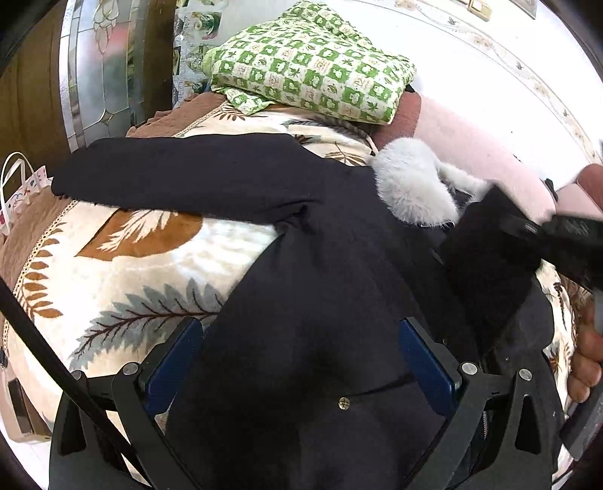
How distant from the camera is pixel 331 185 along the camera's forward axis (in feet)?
0.93

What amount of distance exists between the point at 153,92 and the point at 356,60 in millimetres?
774

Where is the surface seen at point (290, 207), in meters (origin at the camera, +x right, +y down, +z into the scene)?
(-0.010, -0.046, 0.237)

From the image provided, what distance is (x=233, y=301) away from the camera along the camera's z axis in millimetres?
162

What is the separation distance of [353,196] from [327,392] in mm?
245

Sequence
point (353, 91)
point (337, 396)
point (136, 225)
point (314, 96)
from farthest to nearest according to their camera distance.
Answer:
point (314, 96) > point (353, 91) > point (136, 225) > point (337, 396)

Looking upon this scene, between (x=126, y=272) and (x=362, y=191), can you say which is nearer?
(x=126, y=272)

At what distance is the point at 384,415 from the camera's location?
12.0cm

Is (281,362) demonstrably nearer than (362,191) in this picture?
Yes

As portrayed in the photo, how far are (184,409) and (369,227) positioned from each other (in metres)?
0.25

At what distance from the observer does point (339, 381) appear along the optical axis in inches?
5.40

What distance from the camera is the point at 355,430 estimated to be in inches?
4.41

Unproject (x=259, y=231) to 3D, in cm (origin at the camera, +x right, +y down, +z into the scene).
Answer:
(-4.5, -2.2, 25.5)

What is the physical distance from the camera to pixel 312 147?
439 millimetres

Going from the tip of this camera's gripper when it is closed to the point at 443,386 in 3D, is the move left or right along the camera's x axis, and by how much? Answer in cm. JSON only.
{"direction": "right", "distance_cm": 5.1}

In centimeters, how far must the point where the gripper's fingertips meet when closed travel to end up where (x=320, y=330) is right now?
4.0

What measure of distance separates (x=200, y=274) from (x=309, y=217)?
120 millimetres

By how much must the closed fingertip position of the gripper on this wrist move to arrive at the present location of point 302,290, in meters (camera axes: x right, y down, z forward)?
(0.002, -0.005, 0.046)

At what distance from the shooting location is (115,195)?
21.8 cm

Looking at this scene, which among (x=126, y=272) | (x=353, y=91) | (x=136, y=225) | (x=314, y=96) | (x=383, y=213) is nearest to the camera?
(x=126, y=272)

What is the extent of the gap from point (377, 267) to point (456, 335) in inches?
5.09

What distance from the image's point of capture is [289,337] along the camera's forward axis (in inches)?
5.76

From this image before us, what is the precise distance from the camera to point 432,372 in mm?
71

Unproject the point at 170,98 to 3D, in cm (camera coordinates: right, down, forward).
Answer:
(-53.4, -63.0, 68.8)

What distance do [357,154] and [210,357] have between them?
495 mm

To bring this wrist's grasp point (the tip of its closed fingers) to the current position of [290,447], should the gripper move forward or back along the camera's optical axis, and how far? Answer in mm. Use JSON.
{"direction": "back", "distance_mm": 32}

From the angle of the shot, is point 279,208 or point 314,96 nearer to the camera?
point 279,208
